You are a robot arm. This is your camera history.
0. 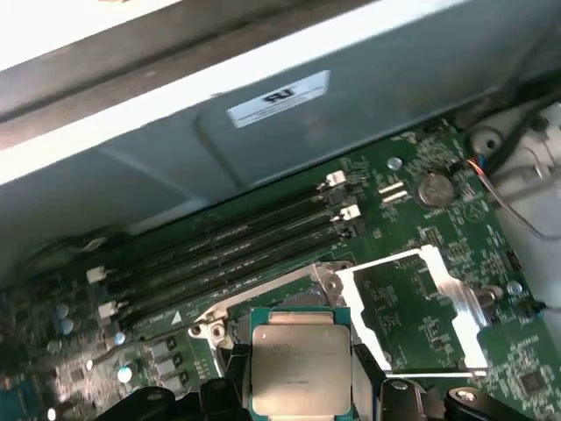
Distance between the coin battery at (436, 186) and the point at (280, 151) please 102 mm.
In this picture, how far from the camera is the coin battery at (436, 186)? 203 mm.
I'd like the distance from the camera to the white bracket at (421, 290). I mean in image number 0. 203 mm.
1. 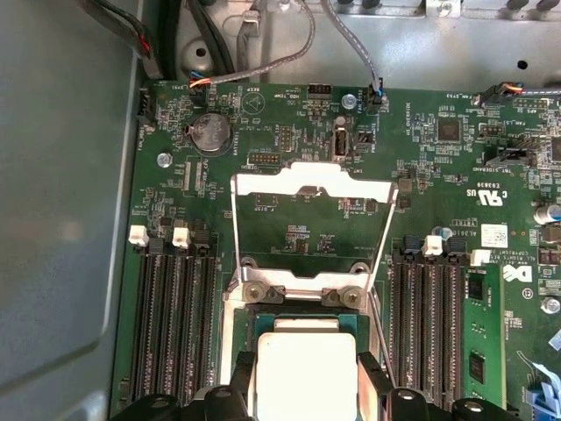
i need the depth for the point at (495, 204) 173 mm.
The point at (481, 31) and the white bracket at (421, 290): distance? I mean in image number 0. 140 mm.
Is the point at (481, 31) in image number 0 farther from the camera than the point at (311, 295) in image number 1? No.
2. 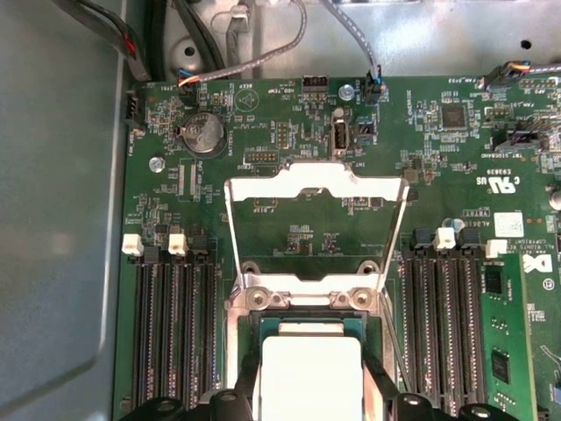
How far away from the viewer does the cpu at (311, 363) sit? 141 mm.
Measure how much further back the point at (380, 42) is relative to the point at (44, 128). 71 mm.
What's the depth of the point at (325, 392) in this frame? 139 mm.
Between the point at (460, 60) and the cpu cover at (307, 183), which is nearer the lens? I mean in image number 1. The cpu cover at (307, 183).
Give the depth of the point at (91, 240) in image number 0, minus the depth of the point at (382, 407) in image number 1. 75 mm.
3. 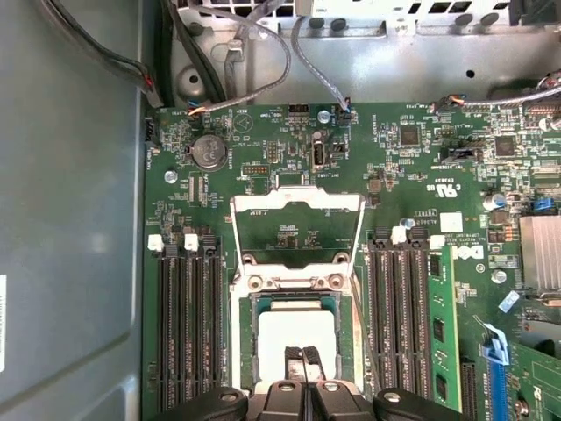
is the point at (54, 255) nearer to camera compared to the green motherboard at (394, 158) Yes.
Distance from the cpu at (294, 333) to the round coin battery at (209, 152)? 116 mm.
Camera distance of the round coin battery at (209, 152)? 206 mm.
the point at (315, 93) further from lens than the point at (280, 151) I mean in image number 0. No.
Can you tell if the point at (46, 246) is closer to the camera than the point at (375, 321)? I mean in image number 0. Yes.
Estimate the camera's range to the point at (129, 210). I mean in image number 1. 179 mm.
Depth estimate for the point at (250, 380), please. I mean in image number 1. 124 mm.
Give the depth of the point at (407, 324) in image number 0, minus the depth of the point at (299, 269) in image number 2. 38 mm.
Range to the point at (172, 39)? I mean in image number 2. 199 mm.
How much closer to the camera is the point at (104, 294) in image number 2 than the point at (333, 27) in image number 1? 45 mm.
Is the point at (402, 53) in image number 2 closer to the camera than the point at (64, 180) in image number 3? No.
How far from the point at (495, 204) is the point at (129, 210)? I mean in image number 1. 187 mm.
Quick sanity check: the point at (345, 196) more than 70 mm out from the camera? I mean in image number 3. Yes.
